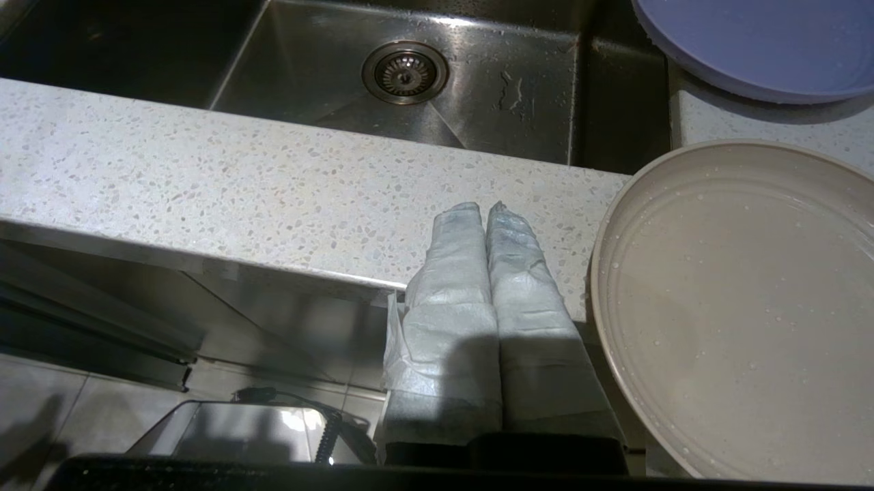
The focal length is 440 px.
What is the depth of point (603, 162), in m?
0.45
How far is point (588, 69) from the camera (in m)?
0.58
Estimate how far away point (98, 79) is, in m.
0.43
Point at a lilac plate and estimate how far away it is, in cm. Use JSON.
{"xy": [781, 52], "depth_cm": 30.9}
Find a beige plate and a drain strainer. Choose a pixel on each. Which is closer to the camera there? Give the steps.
Beige plate: pixel (732, 261), depth ≈ 26.2 cm
Drain strainer: pixel (405, 70), depth ≈ 61.3 cm
Comparison: 26.2 < 61.3
Closer to the camera: beige plate
